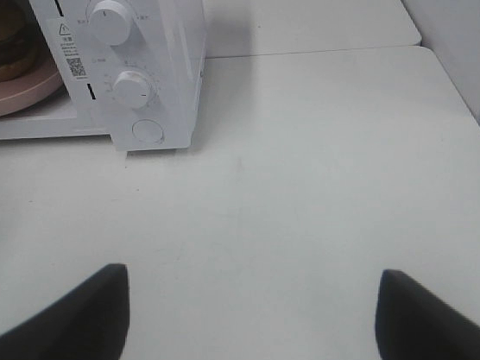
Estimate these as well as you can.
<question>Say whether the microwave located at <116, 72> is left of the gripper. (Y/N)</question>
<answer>Y</answer>
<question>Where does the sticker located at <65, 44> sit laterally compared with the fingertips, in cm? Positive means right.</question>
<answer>-17.9</answer>
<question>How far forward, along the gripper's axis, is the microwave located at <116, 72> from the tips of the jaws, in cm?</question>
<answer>35.7</answer>
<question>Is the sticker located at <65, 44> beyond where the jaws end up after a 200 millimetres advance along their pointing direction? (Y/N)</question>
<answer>Y</answer>
